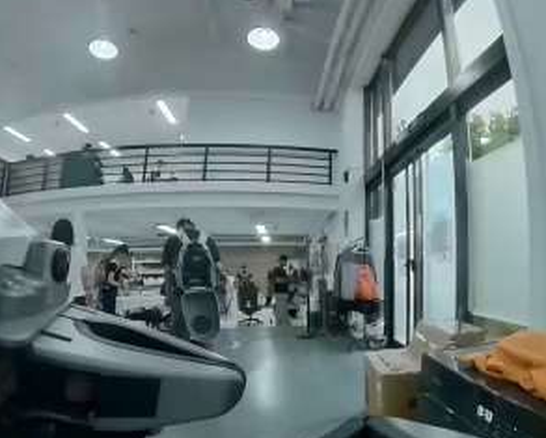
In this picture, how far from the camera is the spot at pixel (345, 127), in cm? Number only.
483.9
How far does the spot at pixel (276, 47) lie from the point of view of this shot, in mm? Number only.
5187
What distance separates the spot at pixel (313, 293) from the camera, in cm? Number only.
453.0
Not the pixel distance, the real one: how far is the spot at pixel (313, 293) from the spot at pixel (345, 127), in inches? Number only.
114.8
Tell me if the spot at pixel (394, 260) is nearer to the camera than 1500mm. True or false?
false
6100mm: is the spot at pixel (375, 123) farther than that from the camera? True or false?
false
